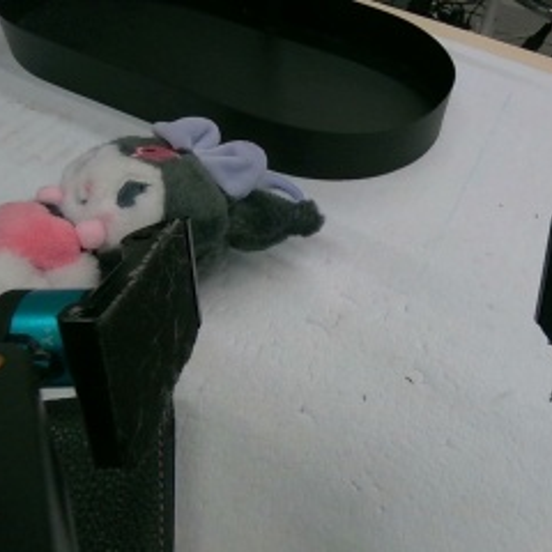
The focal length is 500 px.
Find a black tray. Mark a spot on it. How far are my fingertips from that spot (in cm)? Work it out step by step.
Where the fingertips would meet: pixel (367, 304), depth ≈ 11.2 cm
Black tray: pixel (320, 79), depth ≈ 31.7 cm
Ahead = object depth - fingertip depth = 31.7 - 11.2 = 20.5 cm
Right of the fingertips ≈ -1.3 cm
Down from the fingertips ≈ -13.1 cm
Straight-line distance = √(ahead² + right² + down²) = √(20.5² + (-1.3)² + (-13.1)²) = 24.4 cm
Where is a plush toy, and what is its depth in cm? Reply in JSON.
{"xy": [143, 180], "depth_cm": 17.2}
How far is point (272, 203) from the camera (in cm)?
20.2
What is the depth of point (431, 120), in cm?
26.5
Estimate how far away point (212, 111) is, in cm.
25.5
